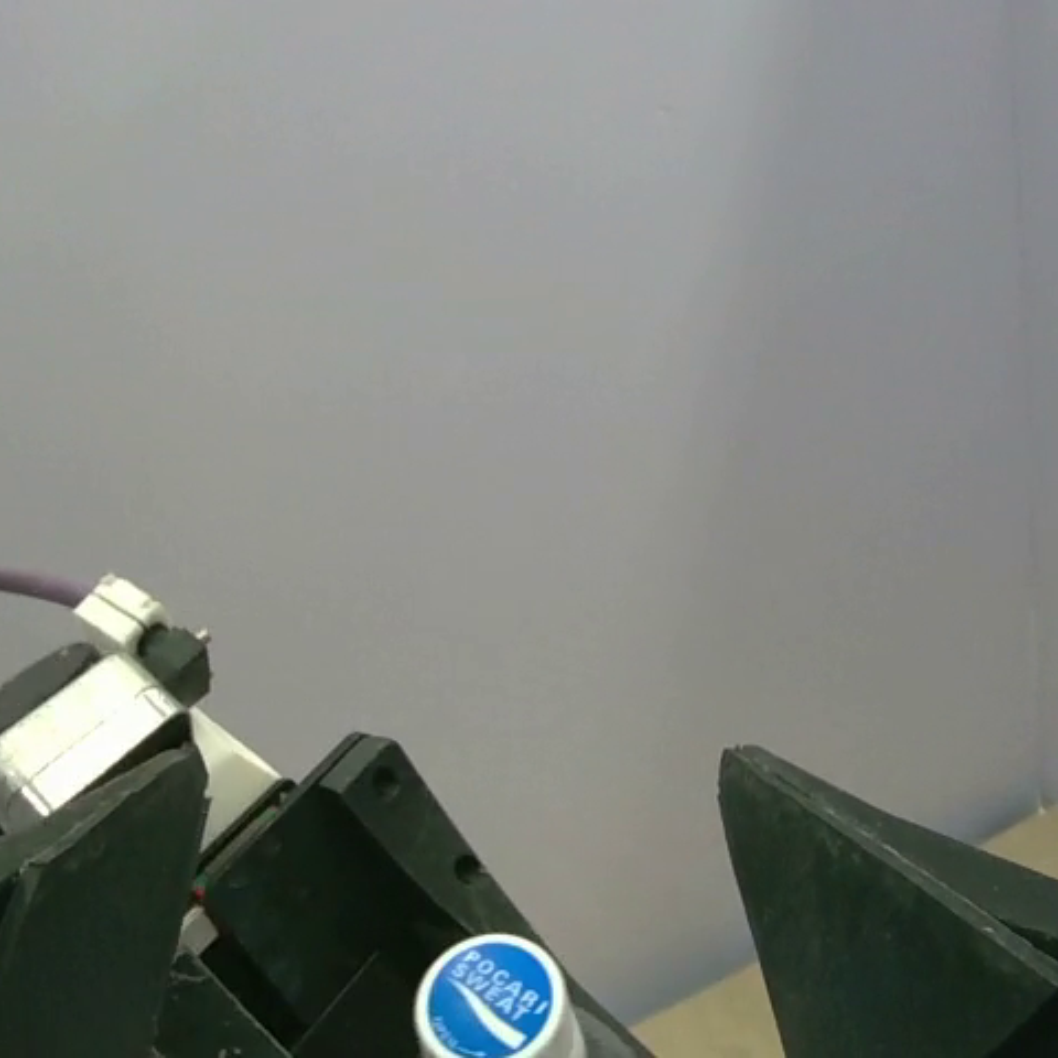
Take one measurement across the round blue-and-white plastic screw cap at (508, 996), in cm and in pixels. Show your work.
True size ≈ 3.0 cm
Opposite edges: (417, 996), (569, 996)
Size in the image = 569 − 417 = 152 px
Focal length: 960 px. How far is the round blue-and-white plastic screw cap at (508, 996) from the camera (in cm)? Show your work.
Distance = focal length × true size ÷ size in the image = 960 × 3.0 ÷ 152 = 18.9 cm
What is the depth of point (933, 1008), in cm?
8.2
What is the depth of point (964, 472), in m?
0.81
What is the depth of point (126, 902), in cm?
11.2
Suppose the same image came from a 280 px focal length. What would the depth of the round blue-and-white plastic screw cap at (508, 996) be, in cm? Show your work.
Distance = focal length × true size ÷ size in the image = 280 × 3.0 ÷ 152 = 5.5 cm
